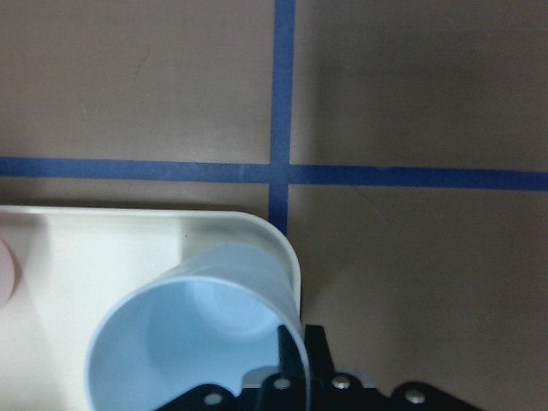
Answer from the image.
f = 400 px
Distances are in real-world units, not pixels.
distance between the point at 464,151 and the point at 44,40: 21.4 cm
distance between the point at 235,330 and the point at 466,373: 13.1 cm
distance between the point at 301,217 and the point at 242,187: 3.4 cm
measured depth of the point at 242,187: 20.4 cm
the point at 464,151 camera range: 20.0 cm
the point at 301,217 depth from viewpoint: 20.7 cm
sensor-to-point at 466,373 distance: 22.1 cm
